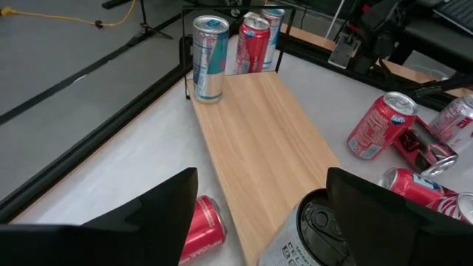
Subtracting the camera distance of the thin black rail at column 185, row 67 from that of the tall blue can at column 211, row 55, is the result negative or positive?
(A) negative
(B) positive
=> A
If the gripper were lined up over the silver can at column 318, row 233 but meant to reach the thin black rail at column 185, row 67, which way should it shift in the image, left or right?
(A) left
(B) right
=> A
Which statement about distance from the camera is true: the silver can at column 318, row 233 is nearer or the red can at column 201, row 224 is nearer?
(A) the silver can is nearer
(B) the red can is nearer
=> A
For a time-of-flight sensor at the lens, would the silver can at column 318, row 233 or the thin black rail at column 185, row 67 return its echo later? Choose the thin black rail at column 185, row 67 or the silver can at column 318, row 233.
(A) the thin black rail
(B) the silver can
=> A
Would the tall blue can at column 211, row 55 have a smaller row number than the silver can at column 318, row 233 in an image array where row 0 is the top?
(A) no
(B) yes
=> B
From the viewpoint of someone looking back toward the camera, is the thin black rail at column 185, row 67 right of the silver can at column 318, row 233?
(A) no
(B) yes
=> B
